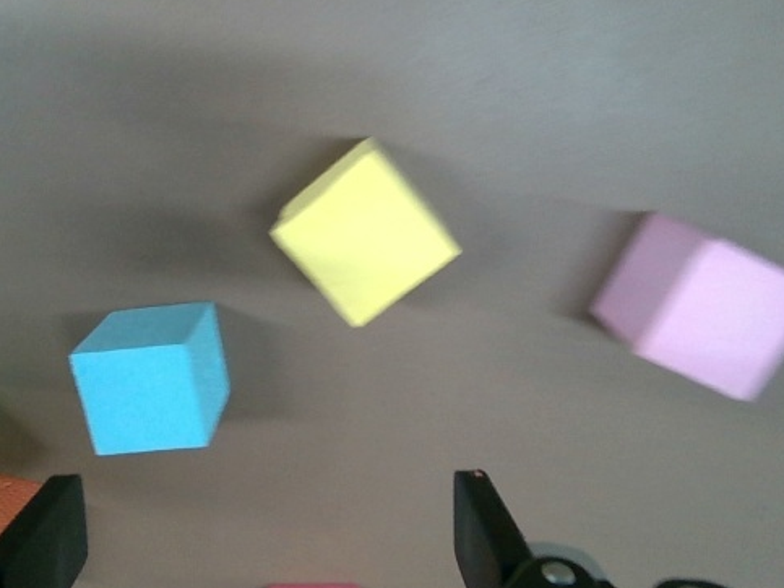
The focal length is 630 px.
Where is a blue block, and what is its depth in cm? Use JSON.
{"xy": [151, 377], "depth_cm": 31.2}
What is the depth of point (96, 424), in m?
0.32
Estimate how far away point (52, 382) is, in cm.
38.4
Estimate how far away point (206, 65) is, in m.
0.32
